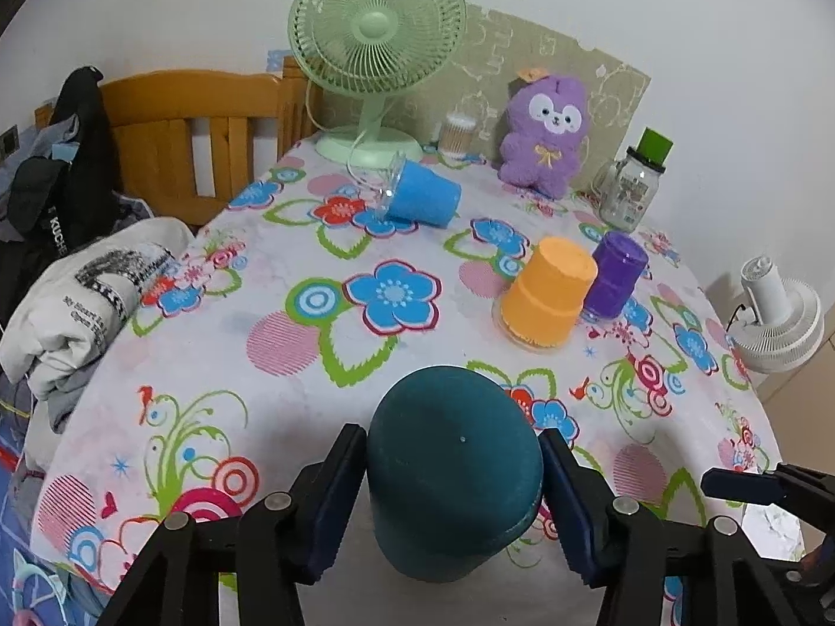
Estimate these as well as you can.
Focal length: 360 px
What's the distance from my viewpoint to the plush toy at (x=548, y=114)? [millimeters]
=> 483 millimeters
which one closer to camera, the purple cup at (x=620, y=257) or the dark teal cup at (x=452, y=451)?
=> the dark teal cup
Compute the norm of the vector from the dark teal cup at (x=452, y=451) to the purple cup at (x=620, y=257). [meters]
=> 0.292 meters
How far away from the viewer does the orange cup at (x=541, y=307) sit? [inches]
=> 10.9 inches
